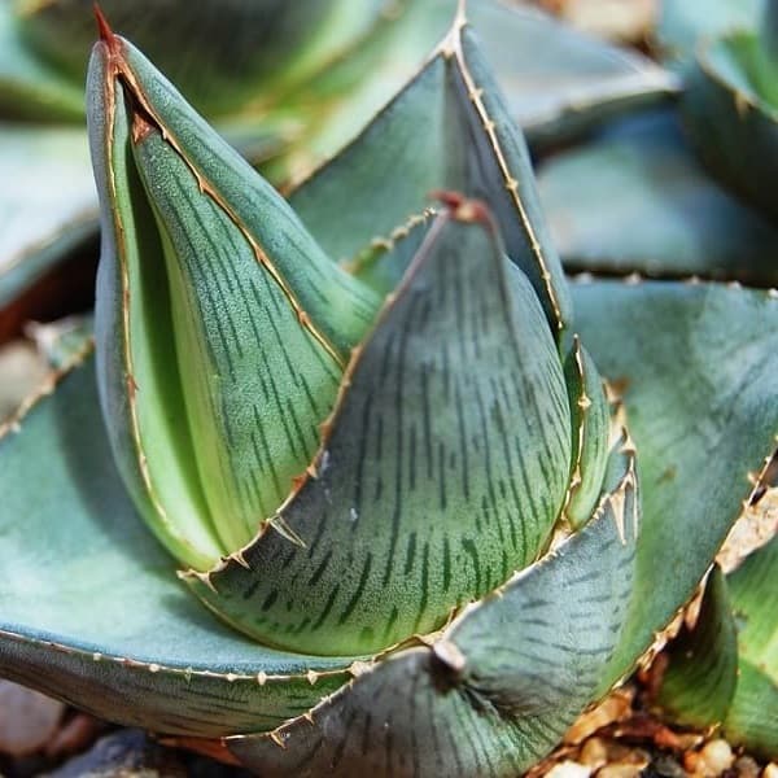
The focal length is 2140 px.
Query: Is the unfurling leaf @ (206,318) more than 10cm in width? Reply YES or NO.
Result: NO
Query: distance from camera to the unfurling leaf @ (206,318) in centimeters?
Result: 34.5cm
